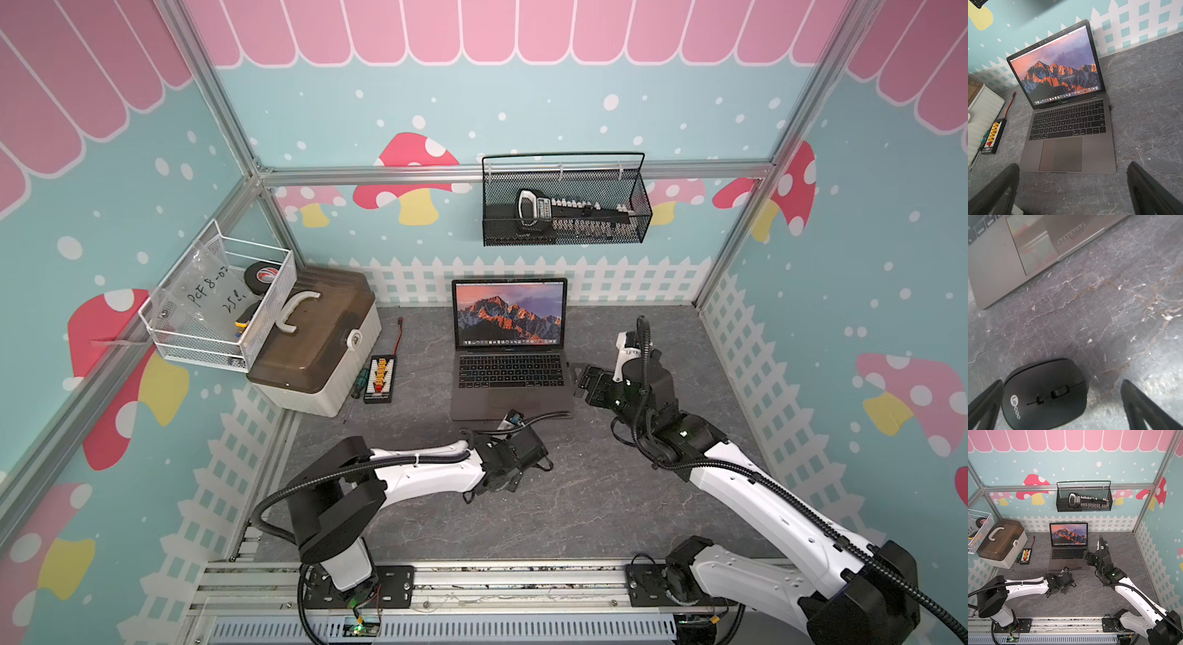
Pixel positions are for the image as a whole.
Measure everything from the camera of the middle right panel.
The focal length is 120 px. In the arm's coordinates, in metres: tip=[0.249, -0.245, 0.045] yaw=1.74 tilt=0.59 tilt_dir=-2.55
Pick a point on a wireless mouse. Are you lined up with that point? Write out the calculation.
Wireless mouse: pixel (1045, 395)
Going straight down, the gripper lands at: (1066, 377)
Offset right in the picture ≈ -0.019 m
Offset up in the picture ≈ -0.014 m
Picture right, in the arm's axes = (cos(yaw), sin(yaw)) = (cos(1.74), sin(1.74)) = (-0.168, 0.986)
Picture up, in the arm's axes = (-sin(yaw), cos(yaw)) = (-0.986, -0.168)
Move = offset right × picture right + offset up × picture up = -0.019 × (-0.168, 0.986) + (-0.014) × (-0.986, -0.168) = (0.017, -0.016) m
New position = tip + move = (0.249, -0.245) + (0.017, -0.016) = (0.266, -0.261) m
Length of the move = √(0.017² + (-0.016)²) = 0.023 m
Lined up (within 0.02 m)? 0.023 ≥ 0.02, so no
